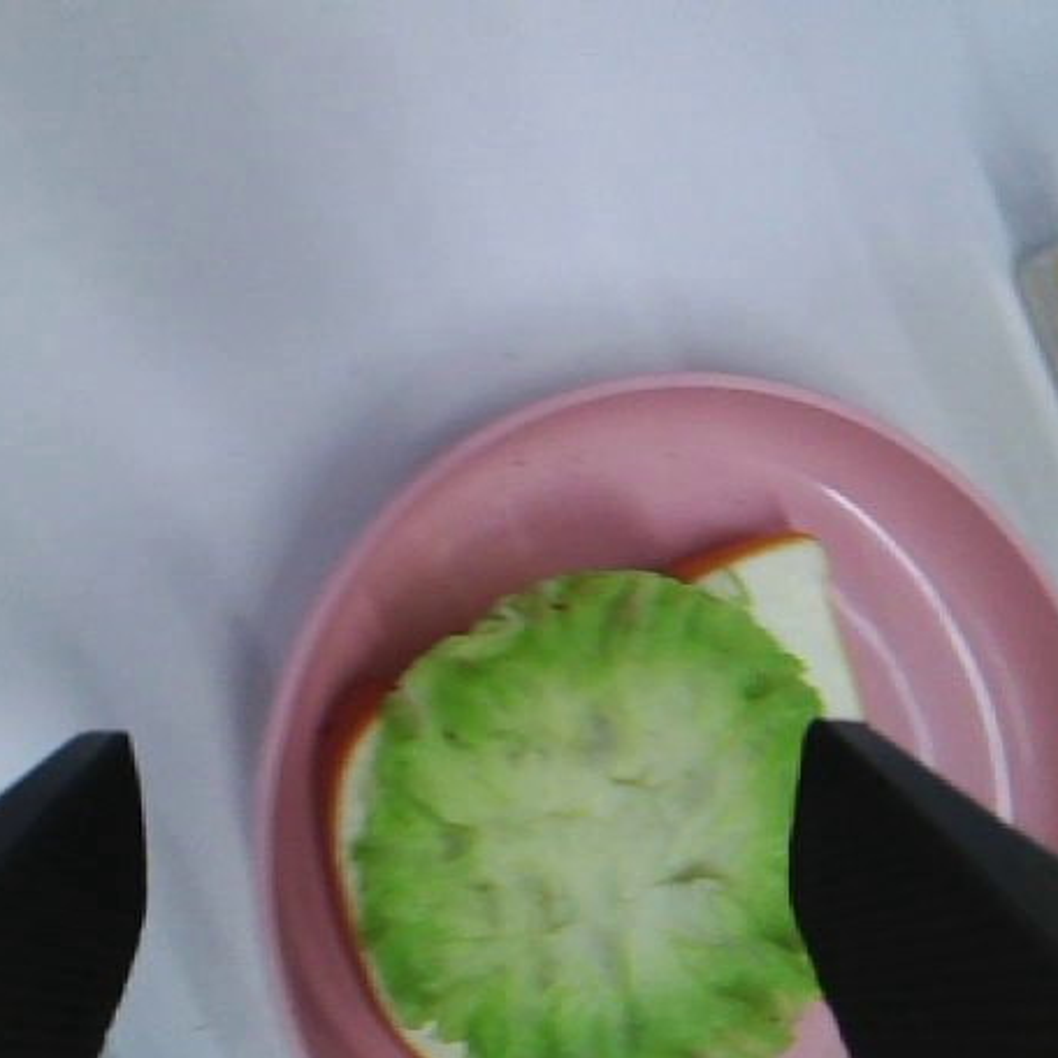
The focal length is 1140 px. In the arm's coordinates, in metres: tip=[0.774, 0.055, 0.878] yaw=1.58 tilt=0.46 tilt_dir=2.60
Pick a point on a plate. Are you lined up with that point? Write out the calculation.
Plate: pixel (625, 474)
Going straight down, the gripper lands at: (307, 675)
Offset right in the picture ≈ 0.080 m
Offset up in the picture ≈ 0.044 m
Picture right, in the arm's axes = (cos(yaw), sin(yaw)) = (cos(1.58), sin(1.58)) = (-0.009, 1.000)
Picture up, in the arm's axes = (-sin(yaw), cos(yaw)) = (-1.000, -0.009)
Move = offset right × picture right + offset up × picture up = 0.080 × (-0.009, 1.000) + 0.044 × (-1.000, -0.009) = (-0.045, 0.080) m
Target = tip + move = (0.774, 0.055) + (-0.045, 0.080) = (0.729, 0.135) m
Distance to move = √((-0.045)² + 0.080²) = 0.092 m
Lined up (within 0.02 m)? 0.092 ≥ 0.02, so no
